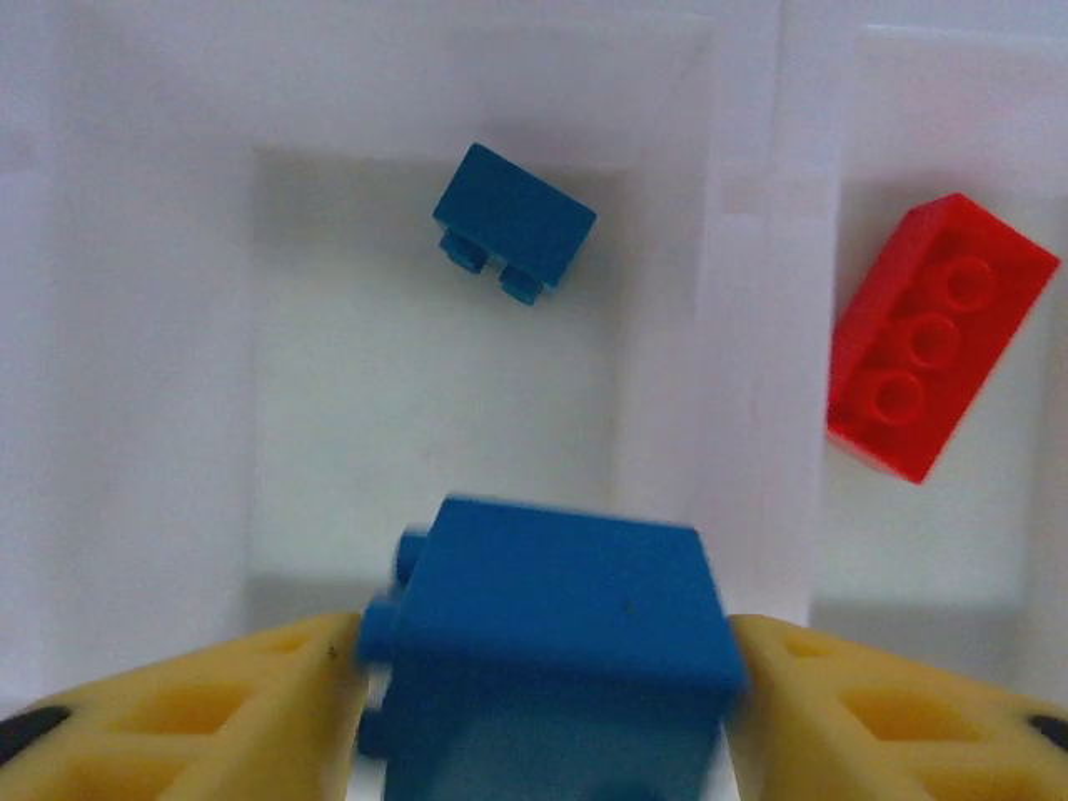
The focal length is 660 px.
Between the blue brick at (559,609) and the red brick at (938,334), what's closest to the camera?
the blue brick

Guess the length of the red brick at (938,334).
roughly 6.4 cm

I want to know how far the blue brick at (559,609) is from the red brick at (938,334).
roughly 13.3 cm

